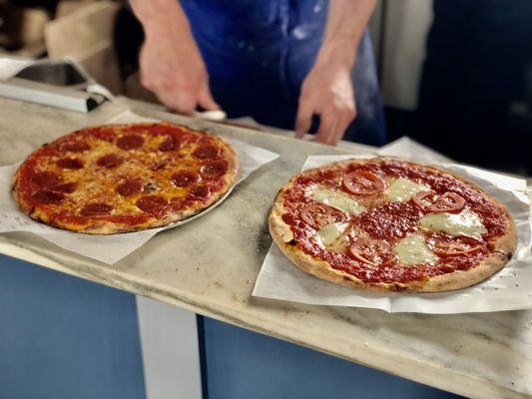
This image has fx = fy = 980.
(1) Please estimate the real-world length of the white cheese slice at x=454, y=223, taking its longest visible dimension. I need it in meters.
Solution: ~0.083 m
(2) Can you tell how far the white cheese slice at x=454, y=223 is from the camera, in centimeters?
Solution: ~123.3 cm
